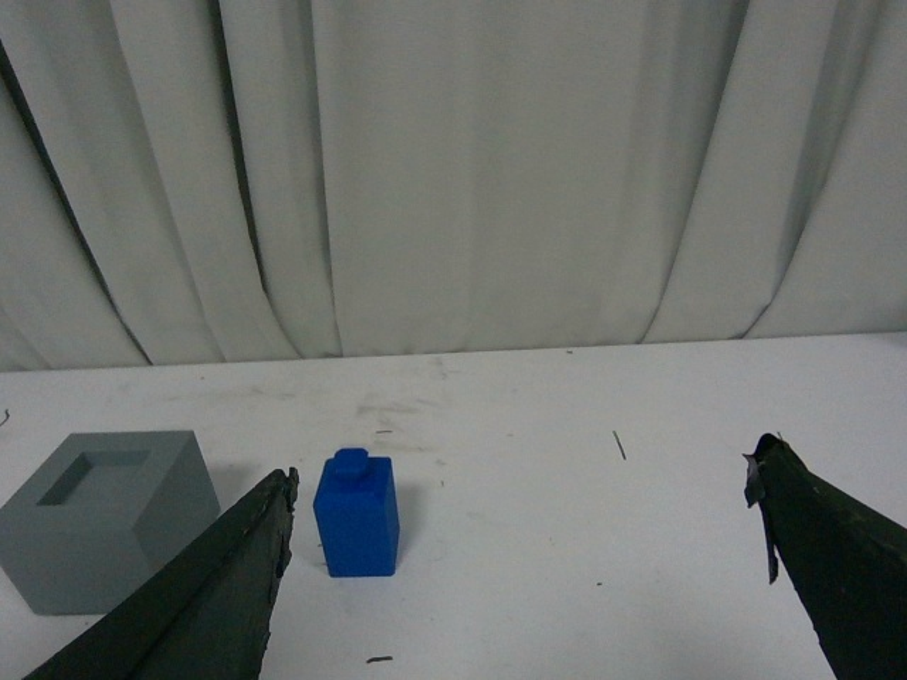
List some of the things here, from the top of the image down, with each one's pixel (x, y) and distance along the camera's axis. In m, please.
blue block: [355, 506], 0.347 m
gray box: [104, 513], 0.331 m

